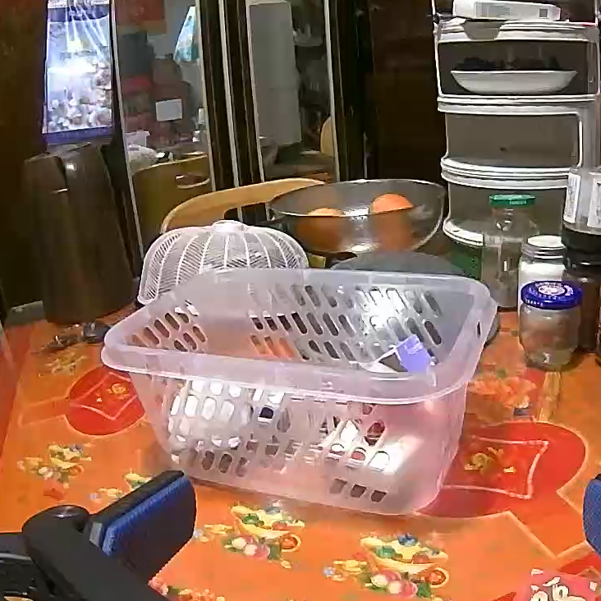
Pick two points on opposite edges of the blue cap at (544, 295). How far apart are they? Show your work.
Physical span ≈ 6.4 cm
Endpoints: (520, 295), (581, 295)
Span in the image = 581 − 520 = 61 px
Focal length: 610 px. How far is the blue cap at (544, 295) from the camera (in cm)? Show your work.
Depth = focal length × physical span / span in the image = 610 × 6.4 / 61 = 64.0 cm
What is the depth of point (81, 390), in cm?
65.0
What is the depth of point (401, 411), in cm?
38.8
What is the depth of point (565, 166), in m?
0.788
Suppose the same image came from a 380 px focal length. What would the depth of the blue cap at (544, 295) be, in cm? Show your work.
Depth = focal length × physical span / span in the image = 380 × 6.4 / 61 = 39.9 cm
